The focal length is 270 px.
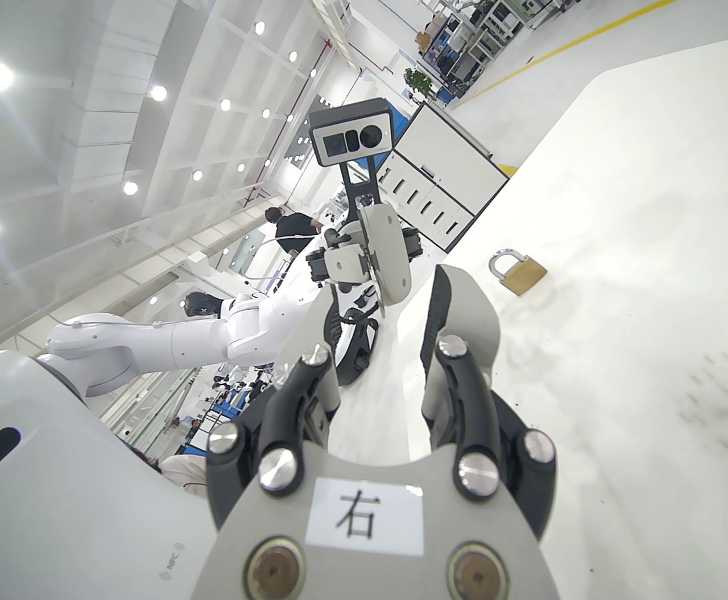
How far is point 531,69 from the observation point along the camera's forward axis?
3.184m

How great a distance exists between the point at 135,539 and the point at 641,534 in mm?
466

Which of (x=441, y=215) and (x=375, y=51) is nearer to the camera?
(x=441, y=215)

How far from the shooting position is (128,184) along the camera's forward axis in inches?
145.38

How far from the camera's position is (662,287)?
7.58 inches

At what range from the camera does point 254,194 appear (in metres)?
6.248

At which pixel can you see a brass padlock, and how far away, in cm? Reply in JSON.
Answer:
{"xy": [519, 274], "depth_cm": 31.3}

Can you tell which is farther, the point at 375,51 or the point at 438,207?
the point at 375,51

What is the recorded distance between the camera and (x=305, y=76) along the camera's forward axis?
5.564 m

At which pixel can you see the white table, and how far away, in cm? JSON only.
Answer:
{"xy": [625, 170], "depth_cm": 28.0}

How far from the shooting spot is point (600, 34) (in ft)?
6.842

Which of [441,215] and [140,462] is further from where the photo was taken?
[441,215]

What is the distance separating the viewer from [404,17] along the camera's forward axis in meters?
4.792

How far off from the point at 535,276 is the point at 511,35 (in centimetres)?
646.6

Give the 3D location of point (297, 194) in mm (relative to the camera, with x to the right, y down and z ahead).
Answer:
(-1575, -1983, 5976)

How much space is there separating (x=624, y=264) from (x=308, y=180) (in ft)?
20.383

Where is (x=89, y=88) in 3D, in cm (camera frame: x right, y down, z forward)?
(-301.0, -208.3, 252.7)

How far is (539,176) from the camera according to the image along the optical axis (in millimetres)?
424

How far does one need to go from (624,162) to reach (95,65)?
171.68 inches
